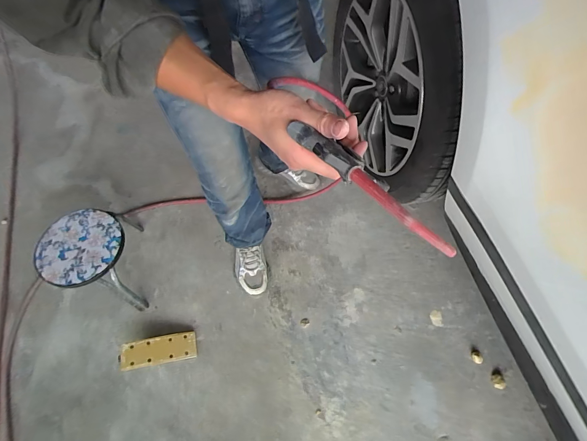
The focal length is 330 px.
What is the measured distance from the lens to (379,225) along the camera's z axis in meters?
1.199

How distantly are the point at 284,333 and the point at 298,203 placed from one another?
463 millimetres

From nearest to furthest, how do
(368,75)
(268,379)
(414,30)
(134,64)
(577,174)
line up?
(134,64) < (577,174) < (414,30) < (268,379) < (368,75)

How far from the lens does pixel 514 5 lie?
1.512 ft

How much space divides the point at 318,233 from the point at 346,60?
1.992 feet

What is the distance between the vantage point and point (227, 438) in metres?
0.857

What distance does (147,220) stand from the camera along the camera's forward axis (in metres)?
1.180

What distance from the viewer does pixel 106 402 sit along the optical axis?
34.84 inches

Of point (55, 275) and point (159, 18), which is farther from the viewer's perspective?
point (55, 275)

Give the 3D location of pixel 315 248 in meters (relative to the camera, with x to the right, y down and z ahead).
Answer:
(0.075, 0.096, 1.140)

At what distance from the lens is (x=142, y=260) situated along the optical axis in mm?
1104

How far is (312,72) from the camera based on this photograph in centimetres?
68.0

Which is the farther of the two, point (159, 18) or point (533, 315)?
point (533, 315)

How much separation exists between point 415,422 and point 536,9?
93.3 centimetres

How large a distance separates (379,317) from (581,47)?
31.51 inches

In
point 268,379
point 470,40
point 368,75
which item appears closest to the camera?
point 470,40

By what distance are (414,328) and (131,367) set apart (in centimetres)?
81.4

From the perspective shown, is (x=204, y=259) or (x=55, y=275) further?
(x=204, y=259)

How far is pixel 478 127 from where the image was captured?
576 mm

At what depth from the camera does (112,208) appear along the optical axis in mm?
1182

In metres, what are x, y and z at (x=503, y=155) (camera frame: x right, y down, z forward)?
(0.349, -0.108, 0.546)

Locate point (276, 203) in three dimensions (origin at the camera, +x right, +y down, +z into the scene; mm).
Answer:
(-65, -65, 1223)

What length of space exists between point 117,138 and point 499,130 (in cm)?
128.9
